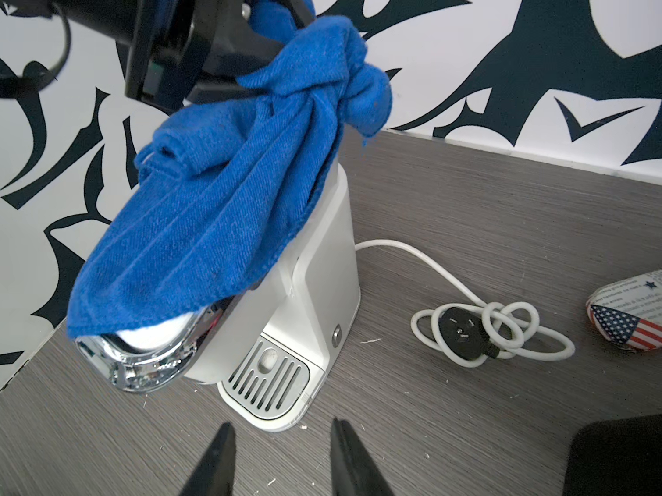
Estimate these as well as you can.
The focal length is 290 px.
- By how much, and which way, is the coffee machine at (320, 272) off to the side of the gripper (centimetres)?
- Right by 2.2 cm.
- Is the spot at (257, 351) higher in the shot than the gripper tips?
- Yes.
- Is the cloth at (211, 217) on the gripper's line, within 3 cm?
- No.
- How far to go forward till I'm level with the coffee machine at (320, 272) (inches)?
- 5.2 in.
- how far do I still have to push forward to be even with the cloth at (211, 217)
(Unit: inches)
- 2.7 in.
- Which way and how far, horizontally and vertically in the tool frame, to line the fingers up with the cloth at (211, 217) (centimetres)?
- Left by 3.8 cm and up by 4.5 cm.
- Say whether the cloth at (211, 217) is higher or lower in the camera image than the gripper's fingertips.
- Higher.
